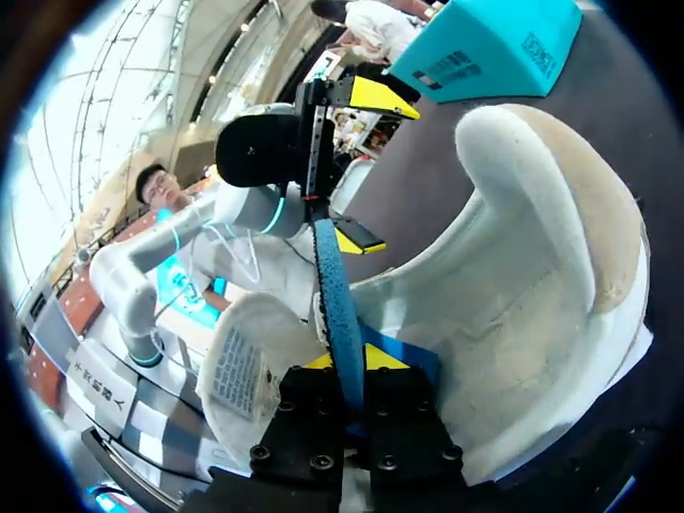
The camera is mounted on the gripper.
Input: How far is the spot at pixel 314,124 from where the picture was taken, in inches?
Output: 6.3
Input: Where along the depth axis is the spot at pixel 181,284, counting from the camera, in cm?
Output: 136.2
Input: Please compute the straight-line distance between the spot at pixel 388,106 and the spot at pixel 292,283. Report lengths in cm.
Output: 84.0
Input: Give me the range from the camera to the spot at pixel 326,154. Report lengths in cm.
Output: 18.4
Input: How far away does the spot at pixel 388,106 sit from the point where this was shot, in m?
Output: 0.095
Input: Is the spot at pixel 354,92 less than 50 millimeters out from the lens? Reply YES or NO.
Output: NO.
